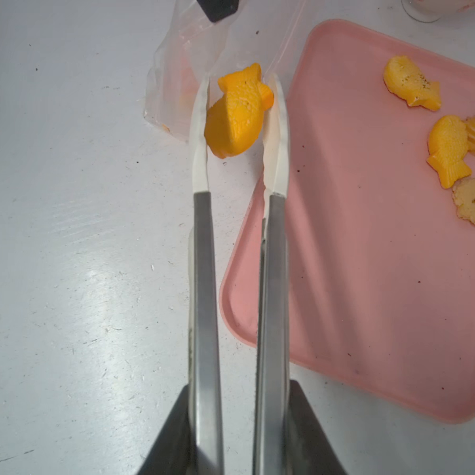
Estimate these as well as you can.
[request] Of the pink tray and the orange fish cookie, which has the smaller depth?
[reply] the orange fish cookie
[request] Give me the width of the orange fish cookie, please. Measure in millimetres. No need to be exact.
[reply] 28 mm
